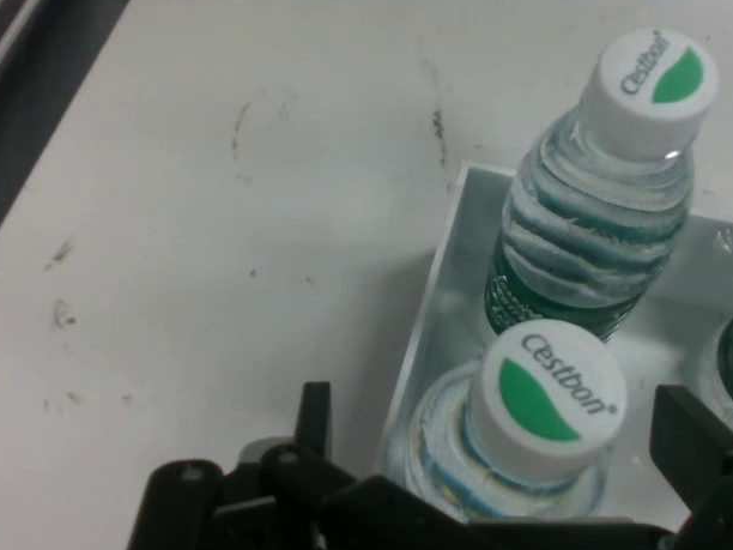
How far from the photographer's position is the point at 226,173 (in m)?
0.420

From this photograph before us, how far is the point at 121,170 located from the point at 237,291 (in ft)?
0.358

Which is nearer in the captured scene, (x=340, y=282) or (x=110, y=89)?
(x=340, y=282)

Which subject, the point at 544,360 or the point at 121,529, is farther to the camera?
the point at 121,529

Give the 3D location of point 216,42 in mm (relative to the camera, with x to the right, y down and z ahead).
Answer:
(-96, -149, 466)

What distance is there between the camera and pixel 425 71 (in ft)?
1.469

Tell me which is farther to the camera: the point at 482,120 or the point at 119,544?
the point at 482,120

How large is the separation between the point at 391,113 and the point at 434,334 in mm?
147

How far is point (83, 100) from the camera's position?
45.0cm

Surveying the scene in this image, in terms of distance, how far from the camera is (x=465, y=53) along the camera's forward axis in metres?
0.452

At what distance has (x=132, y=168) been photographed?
425mm

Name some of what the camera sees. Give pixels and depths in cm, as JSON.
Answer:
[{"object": "cap", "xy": [649, 77], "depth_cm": 19.3}]

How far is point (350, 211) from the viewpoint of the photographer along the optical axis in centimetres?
40.4

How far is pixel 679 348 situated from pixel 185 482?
0.302 m

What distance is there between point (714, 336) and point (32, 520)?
12.72 inches

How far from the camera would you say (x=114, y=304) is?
1.260 feet

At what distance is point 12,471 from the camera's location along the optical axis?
1.138ft

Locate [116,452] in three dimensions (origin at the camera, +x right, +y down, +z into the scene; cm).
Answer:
(-11.9, 8.5, 34.8)
